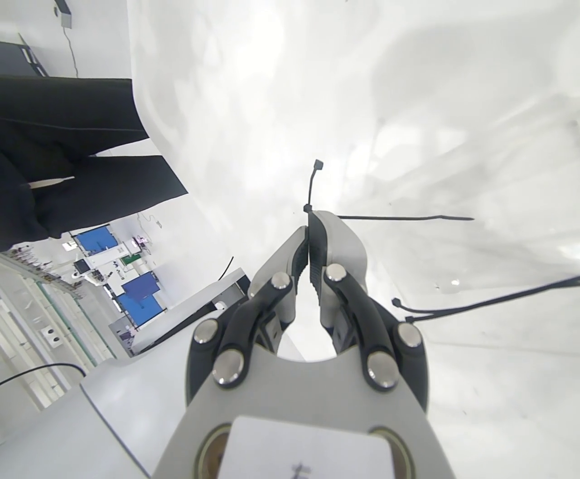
the spot at pixel x=194, y=211 z-depth (mm): 1957
the spot at pixel x=493, y=105 distance to camera (mm): 93
closer: the spot at pixel x=398, y=31 or the spot at pixel x=90, y=198: spot at pixel x=398, y=31
Euclidean distance the spot at pixel x=143, y=287 to the spot at pixel x=493, y=105 (mm): 5327
the spot at pixel x=143, y=287 distance from viewpoint (mm): 4020
nearer item, the spot at pixel x=263, y=124 vs the spot at pixel x=113, y=31: spot at pixel x=263, y=124
